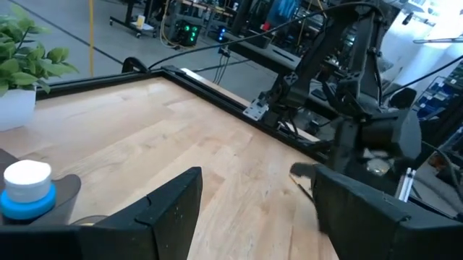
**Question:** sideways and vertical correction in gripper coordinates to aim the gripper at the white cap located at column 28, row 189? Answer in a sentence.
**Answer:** Move the gripper 16.1 centimetres left and 4.2 centimetres down.

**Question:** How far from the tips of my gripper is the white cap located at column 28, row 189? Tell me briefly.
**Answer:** Approximately 17.3 centimetres.

